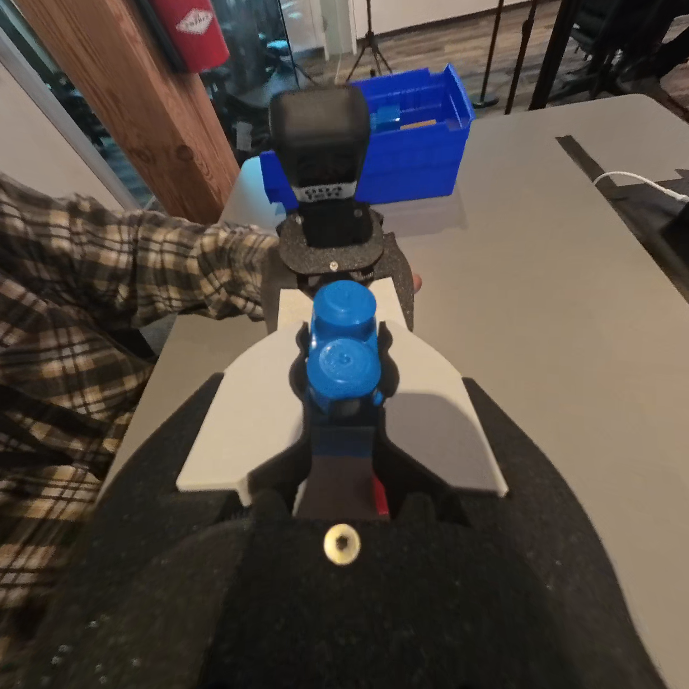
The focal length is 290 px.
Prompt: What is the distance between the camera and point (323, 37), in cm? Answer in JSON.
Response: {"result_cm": 349.6}

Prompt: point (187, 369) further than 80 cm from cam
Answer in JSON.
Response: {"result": false}

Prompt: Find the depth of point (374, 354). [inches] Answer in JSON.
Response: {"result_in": 4.3}

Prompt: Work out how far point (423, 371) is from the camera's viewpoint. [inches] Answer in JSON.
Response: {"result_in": 3.7}

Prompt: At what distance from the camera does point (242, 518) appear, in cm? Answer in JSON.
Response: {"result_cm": 6.6}

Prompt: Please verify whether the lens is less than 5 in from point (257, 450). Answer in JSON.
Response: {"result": true}

